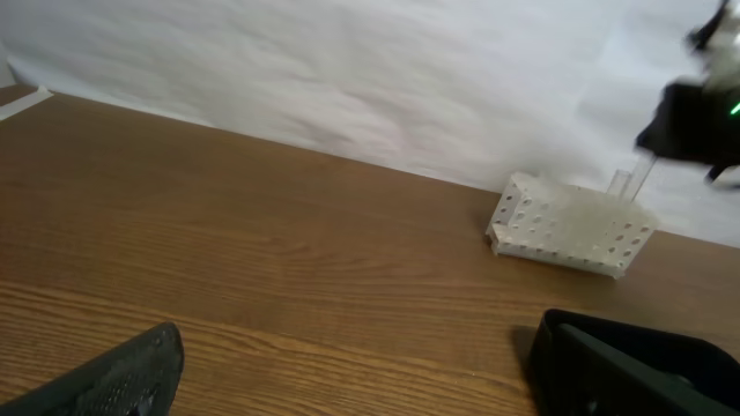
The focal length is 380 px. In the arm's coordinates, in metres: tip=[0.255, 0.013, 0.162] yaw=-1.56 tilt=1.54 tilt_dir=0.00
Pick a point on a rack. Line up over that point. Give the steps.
Rack: pixel (568, 225)
Where the gripper would land: below the picture
Gap right in the picture ≈ 0.267 m
Gap up in the picture ≈ 0.345 m
Picture right, in the arm's axes = (cos(yaw), sin(yaw)) = (cos(-1.56), sin(-1.56)) = (0.011, -1.000)
Picture up, in the arm's axes = (-sin(yaw), cos(yaw)) = (1.000, 0.011)
Move = gap right * picture right + gap up * picture up = 0.267 * (0.011, -1.000) + 0.345 * (1.000, 0.011) = (0.348, -0.263) m
New position = tip + move = (0.255, 0.013) + (0.348, -0.263) = (0.603, -0.250) m
Distance to move = sqrt(0.348^2 + (-0.263)^2) = 0.436 m
Already lined up (within 0.02 m)? 0.436 >= 0.02, so no
